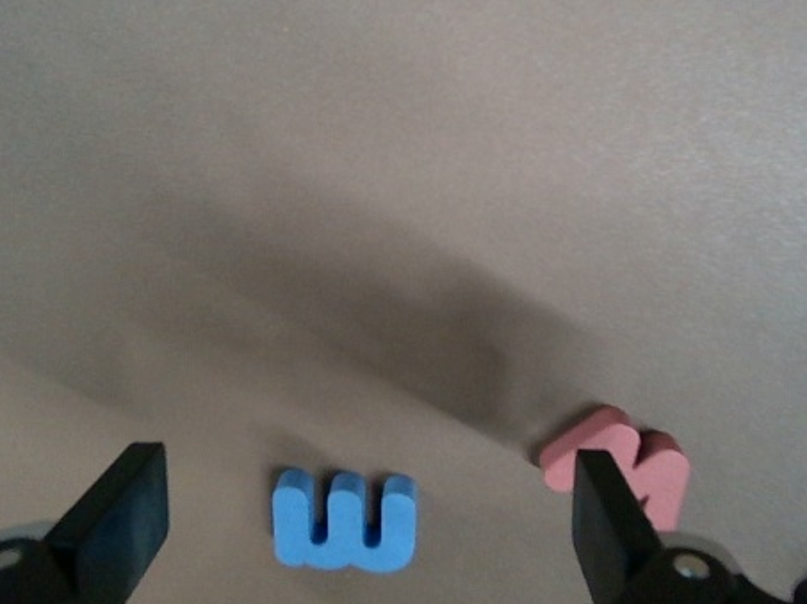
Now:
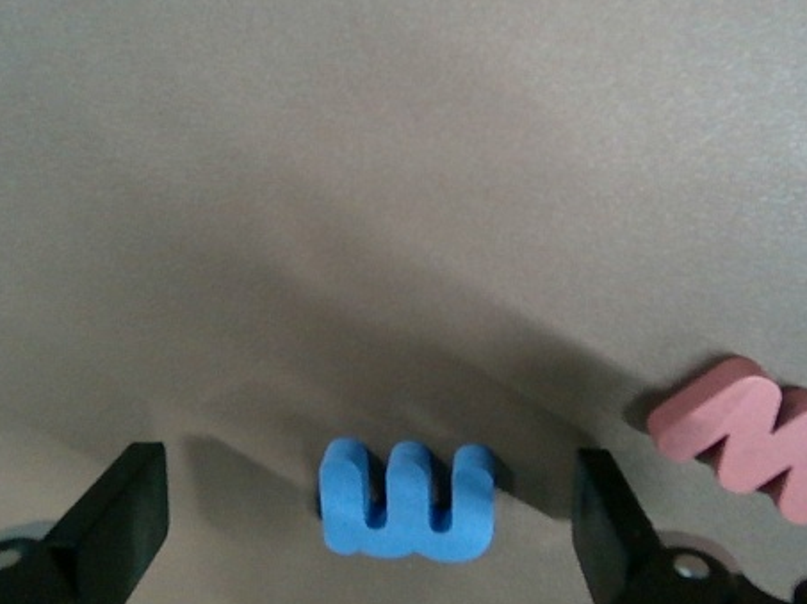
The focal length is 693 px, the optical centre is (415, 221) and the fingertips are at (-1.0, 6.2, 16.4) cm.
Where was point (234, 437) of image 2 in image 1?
[204, 441]
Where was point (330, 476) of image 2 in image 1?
[282, 499]
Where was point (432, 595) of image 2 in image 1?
[365, 601]
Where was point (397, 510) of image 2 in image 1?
[337, 529]
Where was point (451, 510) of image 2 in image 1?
[381, 528]
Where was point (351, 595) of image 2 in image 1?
[298, 600]
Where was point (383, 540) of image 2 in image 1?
[325, 554]
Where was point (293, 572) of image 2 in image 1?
[249, 579]
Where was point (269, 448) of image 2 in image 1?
[233, 456]
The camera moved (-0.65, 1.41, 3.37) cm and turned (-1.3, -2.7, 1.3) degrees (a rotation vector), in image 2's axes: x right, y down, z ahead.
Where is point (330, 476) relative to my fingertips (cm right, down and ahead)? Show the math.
Same point in image 1: (282, 499)
Lens distortion: small
With the camera's turn undone = (282, 499) rotated by (1.3, 2.7, -1.3) degrees = (323, 481)
Parallax in x = 323 - 330 = -7 px, too small to triangulate
Estimated depth ≈ 14.5 cm
Right of the camera = (x - centre x) · depth / focal length = (330 - 415) · 14.5 / 693 = -1.8 cm
Down from the camera = (y - centre y) · depth / focal length = (476 - 221) · 14.5 / 693 = 5.3 cm
From the fingertips = (right, down, depth) - fingertips = (-1.8, 5.3, 14.5) - (-1.0, 6.2, 16.4) = (-0.8, -0.9, -1.9) cm
Between the fingers? maybe
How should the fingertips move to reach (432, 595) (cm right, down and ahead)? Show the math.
Same point in image 1: (365, 601)
Lens distortion: small
With the camera's turn undone = (365, 601) rotated by (1.3, 2.7, -1.3) degrees = (406, 581)
Parallax in x = 406 - 432 = -26 px
Pixels from centre = 406 - 415 = -9 px
Depth = (focal length · move right - pixels from centre · move ahead) / parallax = (693 · (-0.65) - (-9) · 3.37) / (-26) = (-450.45 - (-30.33)) / (-26) = -420.12 / (-26) = 16.2 cm
Right of the camera = (x - centre x) · depth / focal length = (432 - 415) · 16.2 / 693 = 0.4 cm
Down from the camera = (y - centre y) · depth / focal length = (595 - 221) · 16.2 / 693 = 8.7 cm
From the fingertips = (right, down, depth) - fingertips = (0.4, 8.7, 16.2) - (-1.0, 6.2, 16.4) = (1.4, 2.5, -0.2) cm
Between the fingers? no
